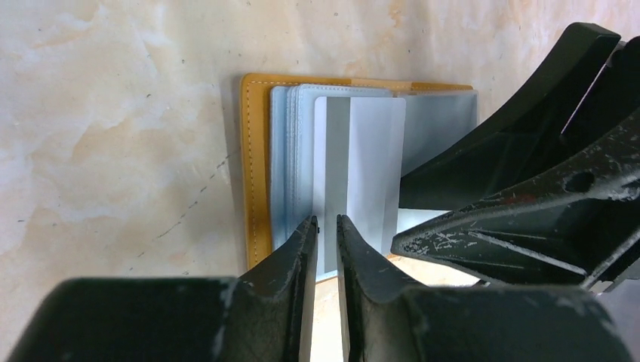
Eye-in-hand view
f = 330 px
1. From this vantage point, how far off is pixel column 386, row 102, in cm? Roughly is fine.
16 cm
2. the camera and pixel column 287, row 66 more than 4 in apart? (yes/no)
yes
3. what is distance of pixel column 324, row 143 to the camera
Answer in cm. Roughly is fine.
15 cm
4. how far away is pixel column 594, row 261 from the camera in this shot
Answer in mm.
131 mm
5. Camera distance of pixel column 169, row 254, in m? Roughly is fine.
0.13 m
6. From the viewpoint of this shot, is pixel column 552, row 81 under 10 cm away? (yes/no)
no
